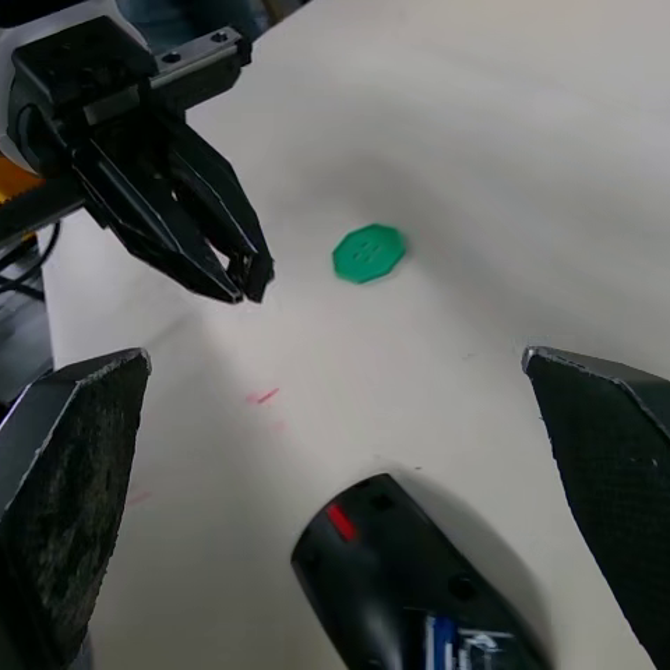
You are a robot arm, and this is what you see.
How broad is the green disc? Answer in centimeters. Digits only.
Answer: 4.6
How far into the scene is the green disc, counting from the camera? Answer in centimeters. Digits only.
Answer: 33.6
